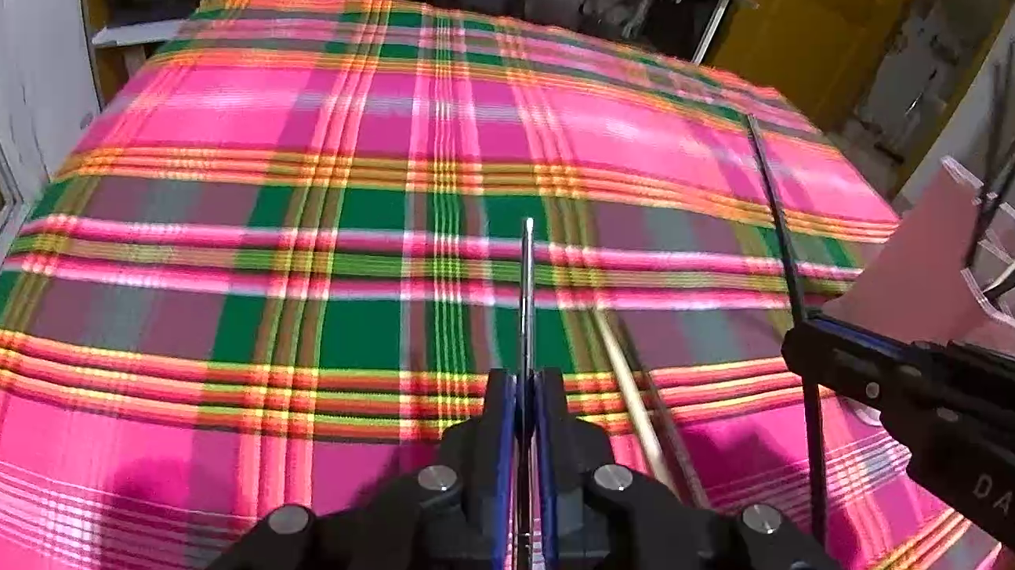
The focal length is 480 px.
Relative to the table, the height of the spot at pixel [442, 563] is 9 cm.
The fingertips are 6 cm off the table.
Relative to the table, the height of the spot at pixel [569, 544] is 10 cm.
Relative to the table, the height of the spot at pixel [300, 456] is 0 cm.
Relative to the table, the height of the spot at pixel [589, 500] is 10 cm.
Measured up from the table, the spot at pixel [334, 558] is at 9 cm.
